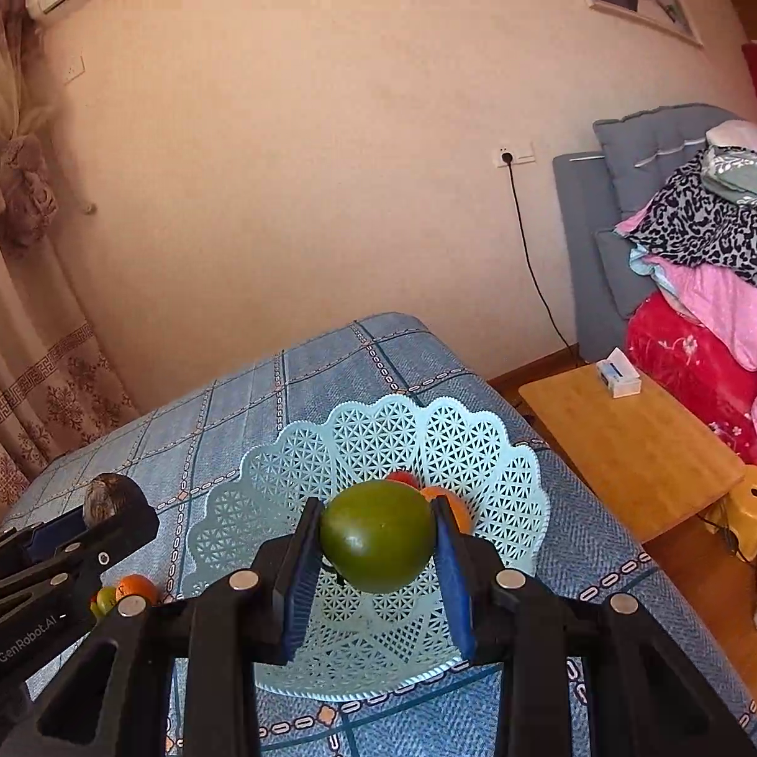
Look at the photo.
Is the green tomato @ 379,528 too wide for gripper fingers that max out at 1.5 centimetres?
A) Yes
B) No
A
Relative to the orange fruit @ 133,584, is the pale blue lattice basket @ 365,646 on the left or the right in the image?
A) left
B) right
B
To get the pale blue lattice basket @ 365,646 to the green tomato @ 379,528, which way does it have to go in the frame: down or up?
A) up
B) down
A
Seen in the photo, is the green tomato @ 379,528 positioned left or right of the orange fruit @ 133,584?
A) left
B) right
B
